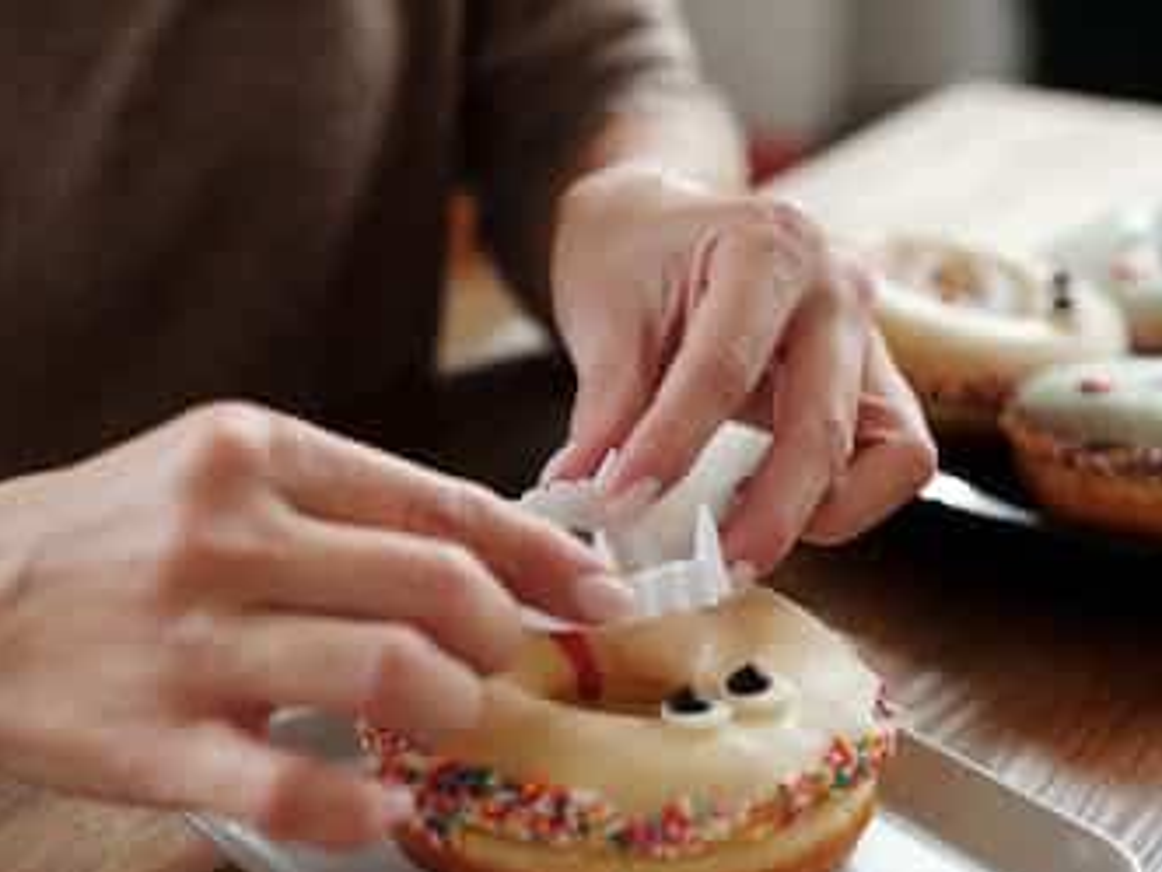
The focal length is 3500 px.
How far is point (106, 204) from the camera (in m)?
0.863
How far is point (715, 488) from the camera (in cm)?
69.3
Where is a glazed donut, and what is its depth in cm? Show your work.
Location: (652, 772)
Endpoints: (400, 835), (883, 716)
Span in the image = sqrt((883 - 400)**2 + (835 - 716)**2) = 497 px
Physical span ~ 8.8 cm
Distance from the camera = focal length * physical span / span in the image = 3500 * 8.8 / 497 = 62.0 cm
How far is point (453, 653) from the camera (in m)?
0.586
